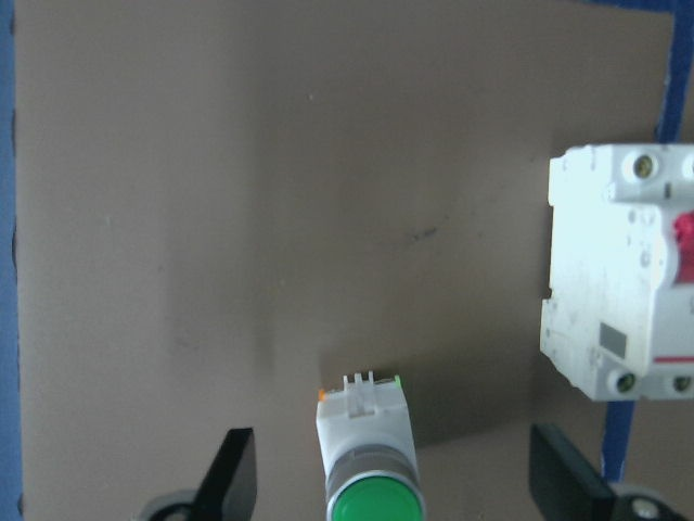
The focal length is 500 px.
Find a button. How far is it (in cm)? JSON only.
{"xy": [370, 461], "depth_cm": 14.4}
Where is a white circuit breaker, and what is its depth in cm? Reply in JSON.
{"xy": [624, 277], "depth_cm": 13.9}
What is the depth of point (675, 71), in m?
0.181
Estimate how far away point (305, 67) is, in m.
0.177
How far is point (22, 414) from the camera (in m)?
0.193
